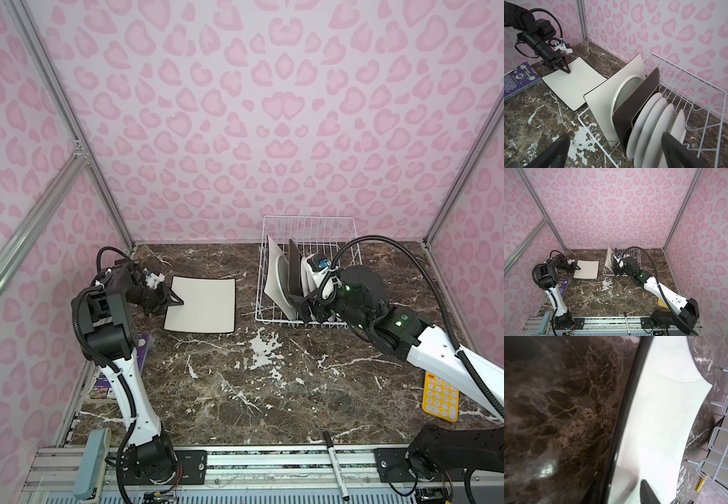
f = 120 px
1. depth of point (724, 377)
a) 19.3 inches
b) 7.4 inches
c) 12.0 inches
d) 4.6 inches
c) 12.0 inches
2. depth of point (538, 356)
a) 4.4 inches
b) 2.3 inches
b) 2.3 inches
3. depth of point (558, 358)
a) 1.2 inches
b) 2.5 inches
b) 2.5 inches
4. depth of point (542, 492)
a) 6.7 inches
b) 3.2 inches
b) 3.2 inches
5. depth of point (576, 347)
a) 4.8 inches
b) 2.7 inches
b) 2.7 inches
